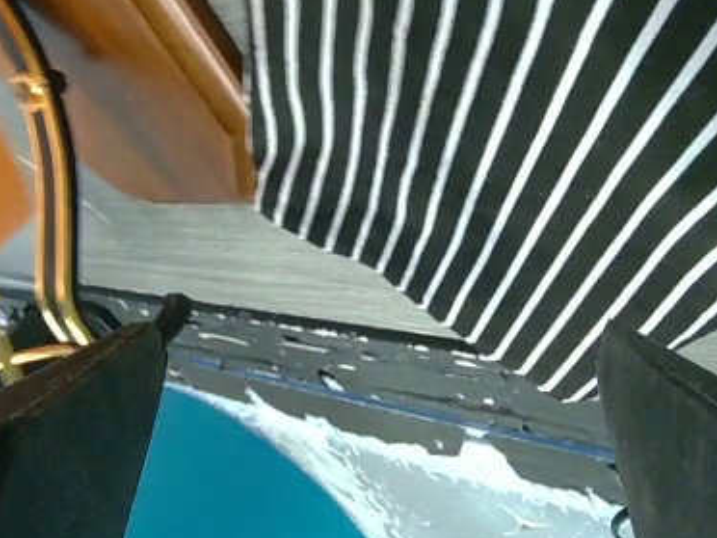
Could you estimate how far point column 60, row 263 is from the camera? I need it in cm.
28.0 cm
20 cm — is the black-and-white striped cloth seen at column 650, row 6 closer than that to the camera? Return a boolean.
True
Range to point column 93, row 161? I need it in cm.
34.7 cm
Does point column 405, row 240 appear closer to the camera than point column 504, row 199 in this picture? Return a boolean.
False
